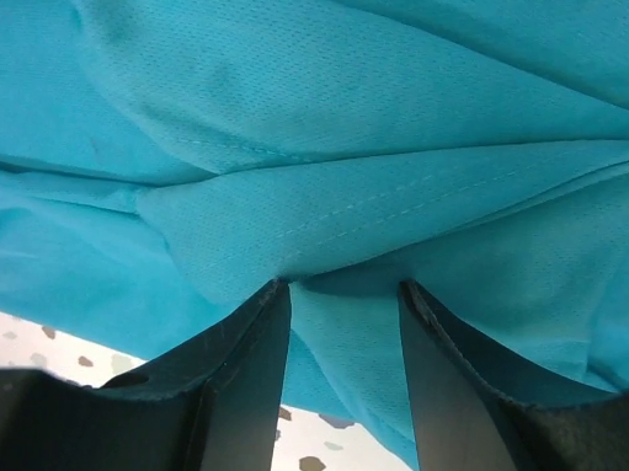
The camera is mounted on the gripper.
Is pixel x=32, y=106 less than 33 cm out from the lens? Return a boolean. True
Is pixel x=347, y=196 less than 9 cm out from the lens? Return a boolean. False
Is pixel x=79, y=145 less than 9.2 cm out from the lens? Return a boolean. False
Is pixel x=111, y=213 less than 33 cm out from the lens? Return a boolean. True
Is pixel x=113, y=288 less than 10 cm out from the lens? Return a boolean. False
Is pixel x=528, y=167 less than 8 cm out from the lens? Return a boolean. False
